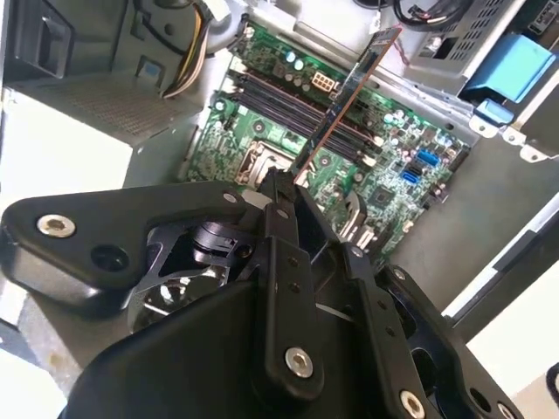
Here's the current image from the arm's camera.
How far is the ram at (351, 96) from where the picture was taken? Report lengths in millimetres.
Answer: Depth: 158 millimetres.
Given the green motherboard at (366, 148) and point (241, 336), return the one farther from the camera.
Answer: The green motherboard at (366, 148).
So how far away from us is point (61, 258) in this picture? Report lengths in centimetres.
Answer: About 6.2 centimetres from the camera.
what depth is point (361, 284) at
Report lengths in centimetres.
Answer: About 9.9 centimetres.
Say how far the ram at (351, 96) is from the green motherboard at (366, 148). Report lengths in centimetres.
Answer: Around 18.8 centimetres, point to point.
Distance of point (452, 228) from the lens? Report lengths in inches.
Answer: Maybe 12.4 inches.
